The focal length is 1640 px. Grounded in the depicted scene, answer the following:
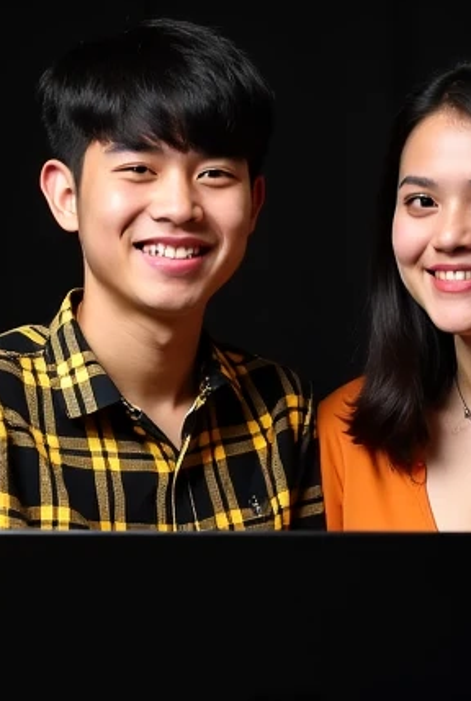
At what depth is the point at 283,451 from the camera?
2053 millimetres

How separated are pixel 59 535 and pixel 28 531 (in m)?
0.02

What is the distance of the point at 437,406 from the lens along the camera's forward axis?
6.94ft

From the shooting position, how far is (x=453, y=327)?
6.49ft

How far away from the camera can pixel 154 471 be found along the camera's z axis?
194cm

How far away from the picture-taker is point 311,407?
2.13 meters

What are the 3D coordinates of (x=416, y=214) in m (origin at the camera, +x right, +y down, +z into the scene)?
(0.22, -0.17, 2.02)

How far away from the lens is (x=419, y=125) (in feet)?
6.77

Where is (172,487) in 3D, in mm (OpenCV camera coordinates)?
(-74, 162, 1942)

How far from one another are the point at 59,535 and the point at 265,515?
979 millimetres

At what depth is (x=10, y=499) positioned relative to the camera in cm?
185

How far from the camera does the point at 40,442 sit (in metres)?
1.89

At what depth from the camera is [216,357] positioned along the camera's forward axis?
6.68 feet

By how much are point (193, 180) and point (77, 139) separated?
0.16m

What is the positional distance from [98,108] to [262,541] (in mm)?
980

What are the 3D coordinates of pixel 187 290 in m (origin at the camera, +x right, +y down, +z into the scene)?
(-0.05, -0.07, 1.88)
